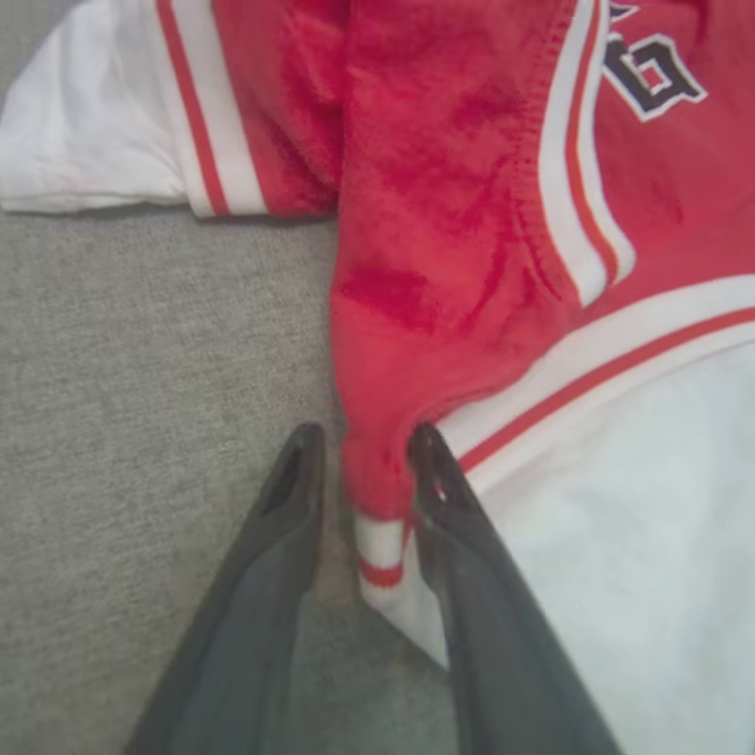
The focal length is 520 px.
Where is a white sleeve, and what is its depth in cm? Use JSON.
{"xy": [81, 148], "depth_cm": 11.3}
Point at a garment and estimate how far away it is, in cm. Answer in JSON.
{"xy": [575, 158], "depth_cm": 11.1}
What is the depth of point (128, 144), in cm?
11.5
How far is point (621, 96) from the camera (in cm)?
13.2
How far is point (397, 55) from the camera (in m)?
0.106
